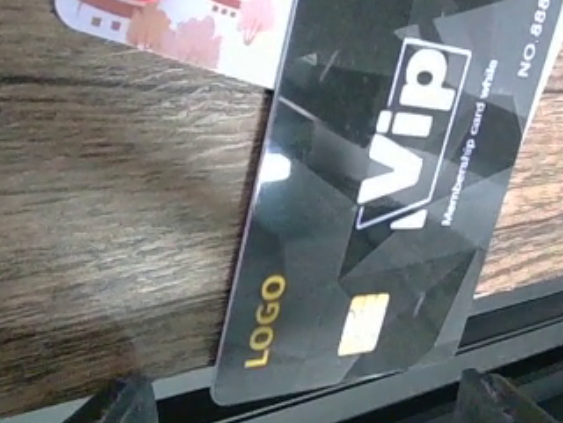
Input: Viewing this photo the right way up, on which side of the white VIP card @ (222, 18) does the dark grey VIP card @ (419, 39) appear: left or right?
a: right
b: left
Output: a
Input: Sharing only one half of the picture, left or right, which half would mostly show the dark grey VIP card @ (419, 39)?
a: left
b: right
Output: b
